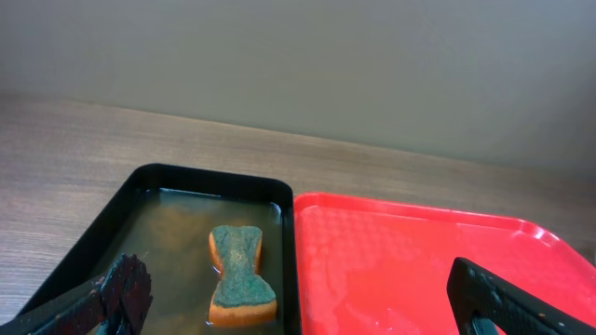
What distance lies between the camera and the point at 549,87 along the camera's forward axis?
0.625m

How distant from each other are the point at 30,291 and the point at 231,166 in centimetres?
27.4

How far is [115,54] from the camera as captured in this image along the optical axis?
1.695 ft

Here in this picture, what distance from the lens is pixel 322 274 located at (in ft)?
1.035

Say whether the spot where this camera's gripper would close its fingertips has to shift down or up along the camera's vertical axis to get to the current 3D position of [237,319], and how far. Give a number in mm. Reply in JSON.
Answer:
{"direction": "down", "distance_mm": 87}

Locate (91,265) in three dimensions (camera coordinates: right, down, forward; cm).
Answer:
(-18.4, 8.6, 26.6)

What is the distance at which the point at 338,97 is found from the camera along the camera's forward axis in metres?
0.594

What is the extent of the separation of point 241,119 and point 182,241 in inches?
13.11

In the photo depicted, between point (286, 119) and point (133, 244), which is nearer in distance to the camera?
point (133, 244)

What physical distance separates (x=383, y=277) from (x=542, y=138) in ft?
2.047

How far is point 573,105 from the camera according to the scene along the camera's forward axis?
25.76 inches

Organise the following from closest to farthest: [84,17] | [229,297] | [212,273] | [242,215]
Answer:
[229,297]
[212,273]
[242,215]
[84,17]

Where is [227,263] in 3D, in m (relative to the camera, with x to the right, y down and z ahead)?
(-0.063, 0.085, 0.270)

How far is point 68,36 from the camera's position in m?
0.495

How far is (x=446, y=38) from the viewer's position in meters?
0.554

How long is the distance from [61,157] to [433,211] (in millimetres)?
527

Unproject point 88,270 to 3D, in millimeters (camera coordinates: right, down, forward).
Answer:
(-183, 89, 260)

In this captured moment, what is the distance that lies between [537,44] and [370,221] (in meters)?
0.507

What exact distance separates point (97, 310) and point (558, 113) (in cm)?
87.1

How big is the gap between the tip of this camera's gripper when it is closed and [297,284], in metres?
0.189

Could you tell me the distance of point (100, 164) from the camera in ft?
1.335

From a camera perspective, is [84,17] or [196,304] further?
[84,17]

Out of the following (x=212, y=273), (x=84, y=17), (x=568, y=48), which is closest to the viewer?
(x=212, y=273)

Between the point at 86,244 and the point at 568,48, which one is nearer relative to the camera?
the point at 86,244

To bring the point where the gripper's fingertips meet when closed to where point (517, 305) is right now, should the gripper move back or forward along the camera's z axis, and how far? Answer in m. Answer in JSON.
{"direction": "back", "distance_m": 0.029}

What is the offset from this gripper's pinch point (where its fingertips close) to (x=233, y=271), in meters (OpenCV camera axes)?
(-0.056, 0.055, 0.166)

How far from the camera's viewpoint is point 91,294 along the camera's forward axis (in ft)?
0.232
